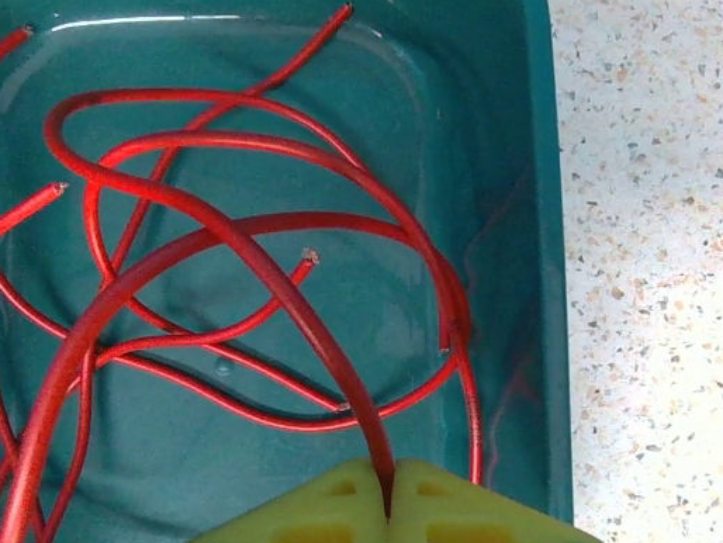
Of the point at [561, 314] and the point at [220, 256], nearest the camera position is the point at [561, 314].
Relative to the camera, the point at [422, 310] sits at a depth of 17.0 cm.
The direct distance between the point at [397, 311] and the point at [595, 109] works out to 9.5 cm.
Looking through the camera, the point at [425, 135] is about 17.0 cm away.
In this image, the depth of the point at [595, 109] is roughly 18.1 cm.
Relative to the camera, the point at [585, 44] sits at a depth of 18.2 cm.
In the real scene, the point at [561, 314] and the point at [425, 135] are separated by 8.0 cm, point to point.
